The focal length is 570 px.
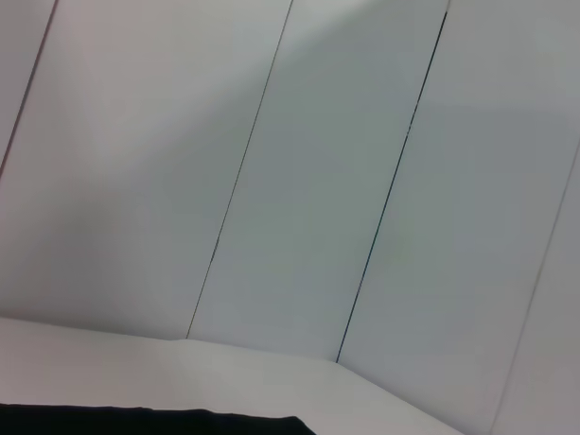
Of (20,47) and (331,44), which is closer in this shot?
(20,47)

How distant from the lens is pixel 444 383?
1.116 m

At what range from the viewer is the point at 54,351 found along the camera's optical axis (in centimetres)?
80.3

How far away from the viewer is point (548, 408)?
958 mm

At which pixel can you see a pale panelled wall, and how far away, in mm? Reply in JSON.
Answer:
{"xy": [303, 180], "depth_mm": 1187}

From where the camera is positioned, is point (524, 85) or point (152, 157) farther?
point (524, 85)

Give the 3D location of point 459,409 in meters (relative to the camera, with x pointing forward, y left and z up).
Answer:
(1.079, -0.315, -0.359)

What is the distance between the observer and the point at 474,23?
4.161 feet

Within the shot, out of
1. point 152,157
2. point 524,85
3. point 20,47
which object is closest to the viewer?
point 20,47

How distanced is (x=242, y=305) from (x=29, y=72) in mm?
571

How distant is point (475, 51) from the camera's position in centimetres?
124.9

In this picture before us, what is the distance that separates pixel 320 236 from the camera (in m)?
1.240

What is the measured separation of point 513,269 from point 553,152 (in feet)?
0.745

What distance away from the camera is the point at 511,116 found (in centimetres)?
115.0

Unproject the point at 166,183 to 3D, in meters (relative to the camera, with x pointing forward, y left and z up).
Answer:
(1.018, 0.217, 0.059)

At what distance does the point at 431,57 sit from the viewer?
132.5 centimetres

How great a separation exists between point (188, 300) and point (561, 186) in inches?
27.86

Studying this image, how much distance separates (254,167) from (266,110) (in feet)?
0.371
